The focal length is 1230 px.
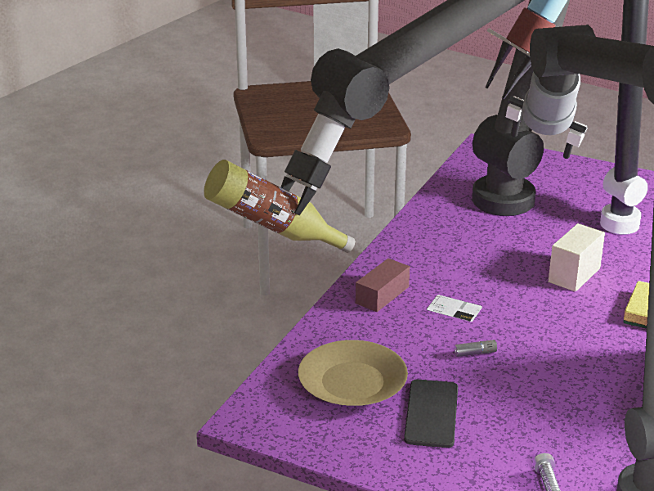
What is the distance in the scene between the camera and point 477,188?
99.07 inches

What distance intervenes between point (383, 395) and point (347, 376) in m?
0.087

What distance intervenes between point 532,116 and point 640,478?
57.8 cm

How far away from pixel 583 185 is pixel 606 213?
0.189m

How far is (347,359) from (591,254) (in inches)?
20.46

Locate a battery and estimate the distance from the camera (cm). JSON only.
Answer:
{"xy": [475, 348], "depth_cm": 206.9}

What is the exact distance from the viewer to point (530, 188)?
2.516 meters

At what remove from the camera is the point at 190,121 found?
444.0 cm

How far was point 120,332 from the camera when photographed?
3.301 metres

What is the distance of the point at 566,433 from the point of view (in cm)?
190.4

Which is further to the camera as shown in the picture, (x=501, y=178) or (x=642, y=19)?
(x=501, y=178)

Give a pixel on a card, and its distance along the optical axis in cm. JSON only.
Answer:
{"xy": [454, 308], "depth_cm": 220.1}

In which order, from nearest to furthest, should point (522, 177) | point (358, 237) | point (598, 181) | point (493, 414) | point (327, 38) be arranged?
point (493, 414) → point (522, 177) → point (598, 181) → point (358, 237) → point (327, 38)

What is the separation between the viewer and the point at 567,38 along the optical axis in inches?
69.71

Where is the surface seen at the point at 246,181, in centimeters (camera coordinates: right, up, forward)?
(-13.9, 11.1, 212.5)

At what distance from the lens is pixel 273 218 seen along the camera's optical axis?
7.098 ft

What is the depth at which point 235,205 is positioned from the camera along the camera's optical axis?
2131mm

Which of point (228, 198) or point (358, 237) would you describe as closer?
point (228, 198)

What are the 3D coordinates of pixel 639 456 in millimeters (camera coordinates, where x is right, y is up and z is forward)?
(430, -289, 1696)
